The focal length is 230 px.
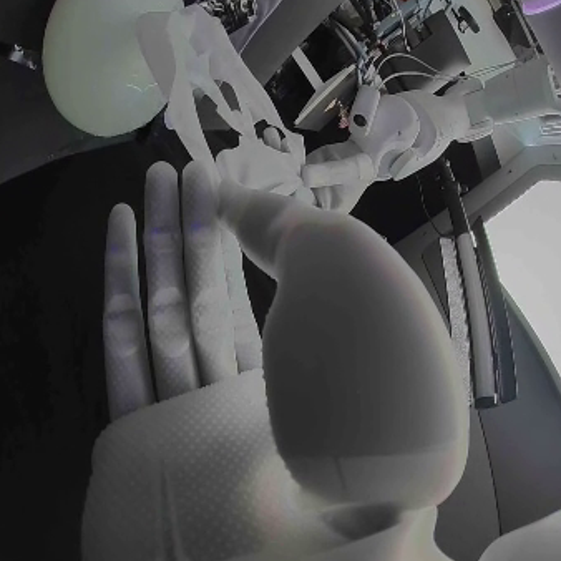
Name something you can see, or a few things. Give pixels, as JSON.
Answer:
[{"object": "balloon", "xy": [105, 22]}, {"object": "mask", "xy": [198, 93]}]

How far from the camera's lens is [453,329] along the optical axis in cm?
41.4

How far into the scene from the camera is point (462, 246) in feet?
1.533

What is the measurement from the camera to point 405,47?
3.060 ft

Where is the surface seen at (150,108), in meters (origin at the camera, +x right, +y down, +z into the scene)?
(-0.146, -0.153, 0.195)

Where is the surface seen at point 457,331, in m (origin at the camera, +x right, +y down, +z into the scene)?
(0.398, 0.096, 0.409)

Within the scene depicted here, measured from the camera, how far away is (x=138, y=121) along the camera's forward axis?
19.7cm

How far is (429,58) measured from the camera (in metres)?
0.880

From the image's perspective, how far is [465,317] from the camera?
0.412m

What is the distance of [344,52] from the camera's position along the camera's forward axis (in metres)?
1.299

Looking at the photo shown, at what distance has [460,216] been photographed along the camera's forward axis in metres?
0.496
